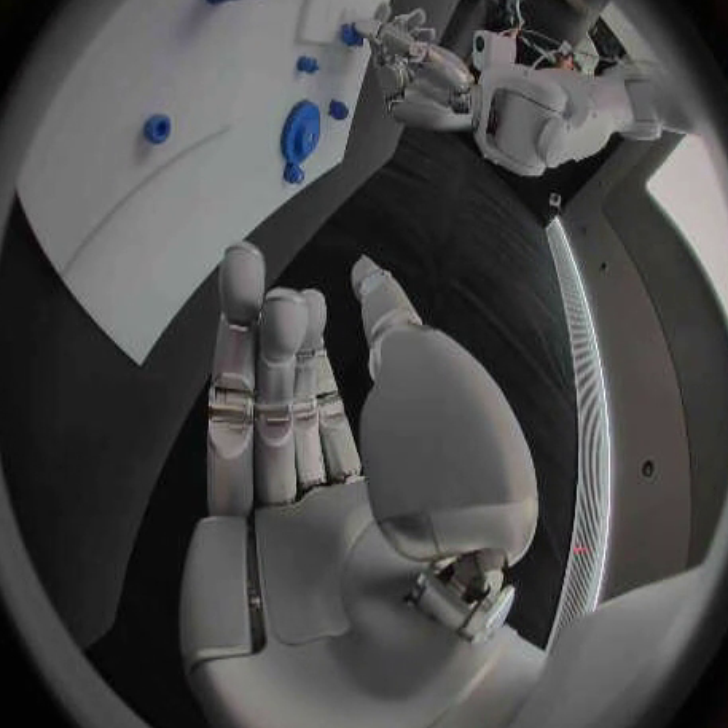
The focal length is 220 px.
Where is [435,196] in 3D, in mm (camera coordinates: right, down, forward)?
(482, -893, 1224)

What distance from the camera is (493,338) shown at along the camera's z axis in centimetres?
96.9

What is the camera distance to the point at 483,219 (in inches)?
54.25

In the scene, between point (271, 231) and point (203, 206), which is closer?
point (203, 206)

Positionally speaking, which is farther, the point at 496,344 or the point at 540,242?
the point at 540,242

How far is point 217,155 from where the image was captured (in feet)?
0.367

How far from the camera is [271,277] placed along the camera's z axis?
1.086 feet

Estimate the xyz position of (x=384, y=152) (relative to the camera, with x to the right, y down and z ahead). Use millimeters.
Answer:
(64, -512, 526)

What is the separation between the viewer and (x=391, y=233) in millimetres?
953

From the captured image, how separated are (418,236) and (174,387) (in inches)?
43.41

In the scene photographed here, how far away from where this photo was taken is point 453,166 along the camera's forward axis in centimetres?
157.1

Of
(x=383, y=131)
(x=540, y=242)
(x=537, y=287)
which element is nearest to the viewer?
(x=383, y=131)

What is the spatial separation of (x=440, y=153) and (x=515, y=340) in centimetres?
160.1

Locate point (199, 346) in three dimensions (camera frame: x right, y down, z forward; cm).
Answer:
(-21.0, -1.7, 22.8)

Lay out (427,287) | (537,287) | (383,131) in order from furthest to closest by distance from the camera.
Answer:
(537,287) → (427,287) → (383,131)

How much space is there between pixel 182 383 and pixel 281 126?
267 mm

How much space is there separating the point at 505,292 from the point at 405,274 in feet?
2.465

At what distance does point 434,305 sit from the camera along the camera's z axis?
89.5cm

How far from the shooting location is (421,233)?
3.373 feet

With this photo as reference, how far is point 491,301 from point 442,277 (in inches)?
13.69

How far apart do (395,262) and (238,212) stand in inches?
31.87

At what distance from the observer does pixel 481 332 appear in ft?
3.127

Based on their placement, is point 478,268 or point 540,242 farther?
point 540,242
